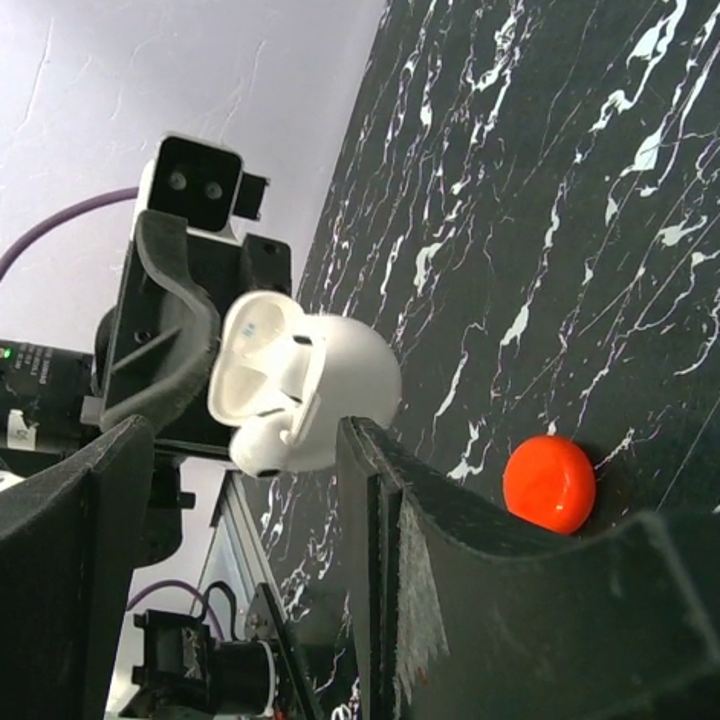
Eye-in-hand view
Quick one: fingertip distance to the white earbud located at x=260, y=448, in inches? 0.6 inches
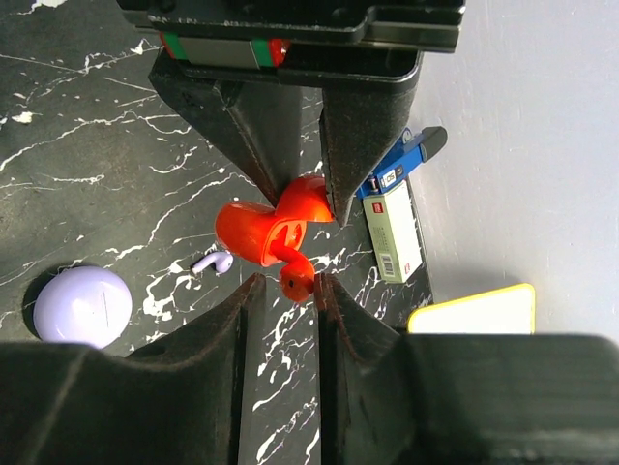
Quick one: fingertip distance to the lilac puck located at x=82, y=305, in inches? 5.2 inches
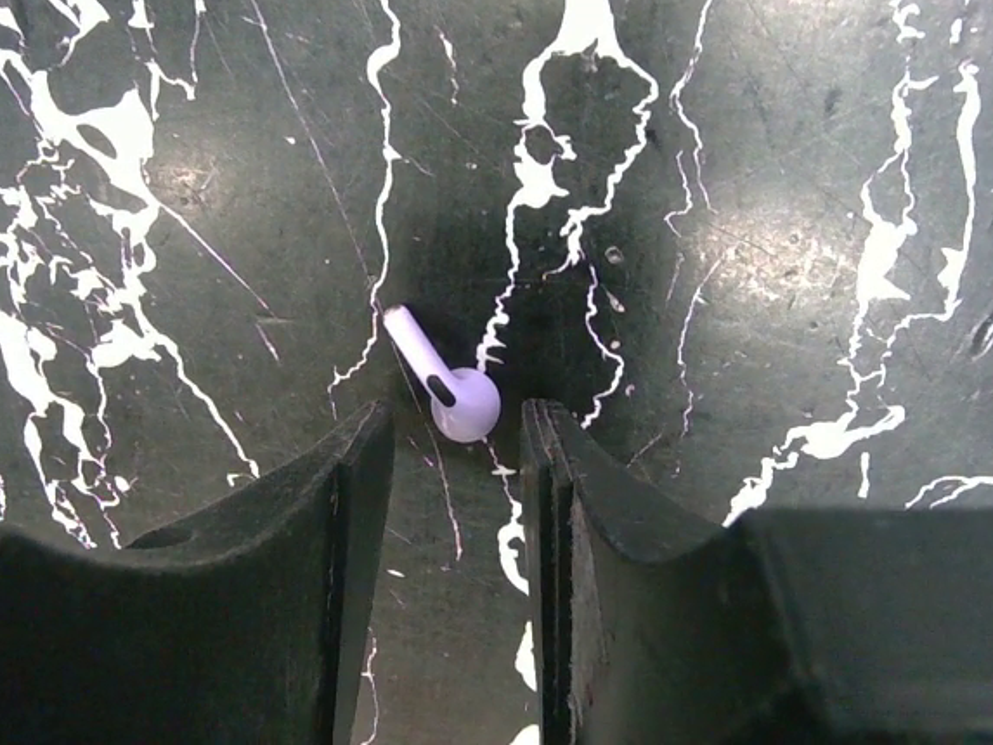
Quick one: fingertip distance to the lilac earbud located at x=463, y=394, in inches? 0.4 inches
